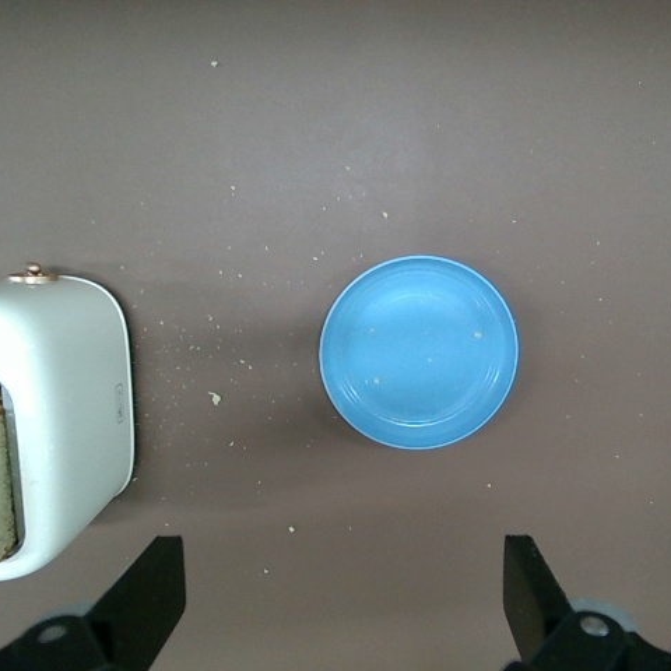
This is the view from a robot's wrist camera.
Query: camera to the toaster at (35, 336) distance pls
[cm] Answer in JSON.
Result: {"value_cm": 39.1}
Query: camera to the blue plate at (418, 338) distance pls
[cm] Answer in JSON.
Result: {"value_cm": 55.4}
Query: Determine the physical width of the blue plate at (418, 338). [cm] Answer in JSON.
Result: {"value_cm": 19.7}
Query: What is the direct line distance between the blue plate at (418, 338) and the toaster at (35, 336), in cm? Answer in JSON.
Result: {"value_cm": 33.3}
